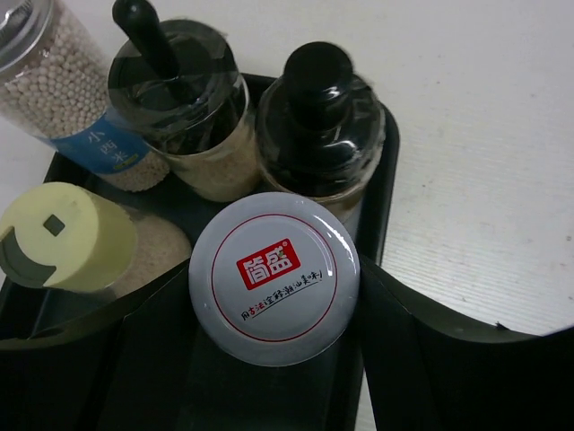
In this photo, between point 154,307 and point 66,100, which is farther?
point 66,100

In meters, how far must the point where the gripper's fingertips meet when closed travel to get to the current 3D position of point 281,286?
0.028

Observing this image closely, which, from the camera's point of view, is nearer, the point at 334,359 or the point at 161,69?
the point at 161,69

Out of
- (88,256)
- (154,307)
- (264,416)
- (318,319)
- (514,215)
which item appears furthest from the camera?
(514,215)

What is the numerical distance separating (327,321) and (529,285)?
18.7 centimetres

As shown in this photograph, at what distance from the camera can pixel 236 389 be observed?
0.752 ft

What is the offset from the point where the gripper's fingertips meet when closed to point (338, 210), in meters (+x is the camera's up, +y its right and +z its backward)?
(0.024, 0.033, -0.047)

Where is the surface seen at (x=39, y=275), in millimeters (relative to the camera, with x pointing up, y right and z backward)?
(-24, -104, -145)

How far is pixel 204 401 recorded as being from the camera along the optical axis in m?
0.229

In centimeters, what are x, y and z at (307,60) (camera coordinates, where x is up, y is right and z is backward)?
(5.5, 0.6, -12.2)

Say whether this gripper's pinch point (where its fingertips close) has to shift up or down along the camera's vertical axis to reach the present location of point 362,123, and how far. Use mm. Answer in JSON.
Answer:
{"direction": "up", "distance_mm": 59}

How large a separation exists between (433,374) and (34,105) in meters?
0.183

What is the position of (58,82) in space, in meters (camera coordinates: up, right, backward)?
(0.060, -0.101, -0.153)

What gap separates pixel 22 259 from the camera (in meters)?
0.148

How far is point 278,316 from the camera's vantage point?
0.394ft

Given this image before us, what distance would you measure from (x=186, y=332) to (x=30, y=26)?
0.424 feet

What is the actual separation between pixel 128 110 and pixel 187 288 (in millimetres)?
89

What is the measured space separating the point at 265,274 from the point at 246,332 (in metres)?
0.021

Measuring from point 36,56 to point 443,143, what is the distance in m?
0.249

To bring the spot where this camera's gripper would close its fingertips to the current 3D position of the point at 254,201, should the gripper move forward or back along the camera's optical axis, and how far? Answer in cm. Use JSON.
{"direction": "back", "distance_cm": 2.3}

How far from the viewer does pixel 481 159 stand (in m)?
0.258

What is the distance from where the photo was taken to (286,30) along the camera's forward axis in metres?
0.295

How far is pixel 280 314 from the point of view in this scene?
12.0cm

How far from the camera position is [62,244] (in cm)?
14.7

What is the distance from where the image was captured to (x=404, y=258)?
244mm

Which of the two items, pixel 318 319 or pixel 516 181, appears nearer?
pixel 318 319

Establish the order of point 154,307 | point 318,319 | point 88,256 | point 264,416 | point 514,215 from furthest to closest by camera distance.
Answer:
1. point 514,215
2. point 264,416
3. point 88,256
4. point 318,319
5. point 154,307
